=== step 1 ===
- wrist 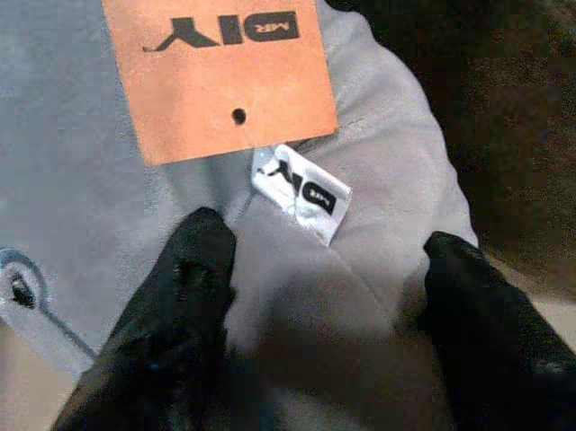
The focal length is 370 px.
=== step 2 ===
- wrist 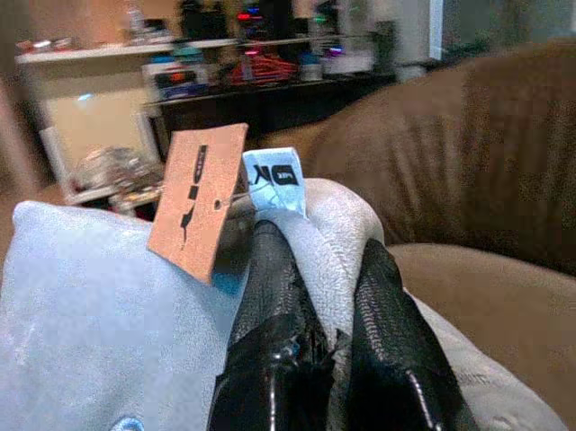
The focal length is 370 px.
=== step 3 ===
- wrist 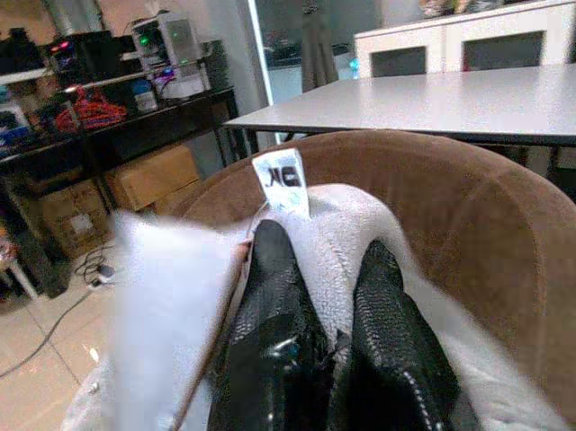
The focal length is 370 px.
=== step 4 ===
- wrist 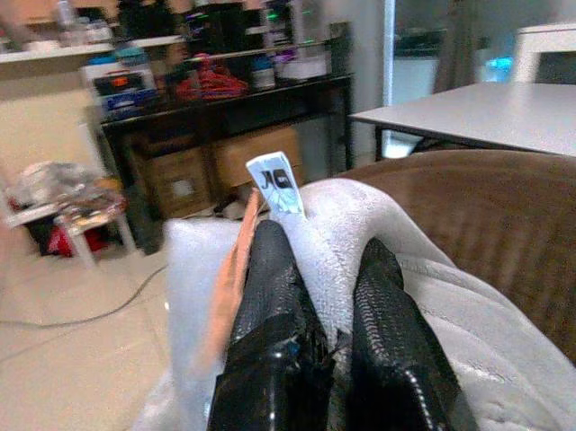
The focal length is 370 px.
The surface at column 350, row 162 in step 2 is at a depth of 27 inches.
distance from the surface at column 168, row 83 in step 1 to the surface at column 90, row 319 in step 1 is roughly 3 inches
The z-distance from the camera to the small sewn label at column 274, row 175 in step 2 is 4 inches.
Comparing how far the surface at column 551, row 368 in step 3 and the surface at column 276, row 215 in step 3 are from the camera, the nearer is the surface at column 276, row 215 in step 3.
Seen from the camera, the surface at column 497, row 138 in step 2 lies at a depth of 24 inches.
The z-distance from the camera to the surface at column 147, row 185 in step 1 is 4 inches.
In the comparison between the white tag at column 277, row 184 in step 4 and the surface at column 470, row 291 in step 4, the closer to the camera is the white tag at column 277, row 184 in step 4.
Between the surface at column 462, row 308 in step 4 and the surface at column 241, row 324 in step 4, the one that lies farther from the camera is the surface at column 462, row 308 in step 4.
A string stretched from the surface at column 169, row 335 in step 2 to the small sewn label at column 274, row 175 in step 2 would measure 2 inches.
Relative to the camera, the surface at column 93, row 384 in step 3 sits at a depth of 29 inches.
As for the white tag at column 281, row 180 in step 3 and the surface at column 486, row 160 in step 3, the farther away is the surface at column 486, row 160 in step 3.
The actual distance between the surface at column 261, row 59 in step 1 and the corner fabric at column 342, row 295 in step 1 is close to 2 inches.
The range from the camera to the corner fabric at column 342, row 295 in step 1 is 3 inches.
